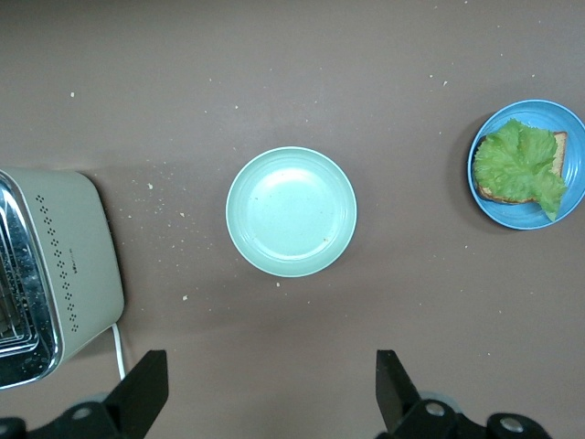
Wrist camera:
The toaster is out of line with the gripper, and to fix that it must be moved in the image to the right.
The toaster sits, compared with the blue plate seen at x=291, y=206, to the left in the photo.
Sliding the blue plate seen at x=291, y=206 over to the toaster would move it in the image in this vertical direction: down.
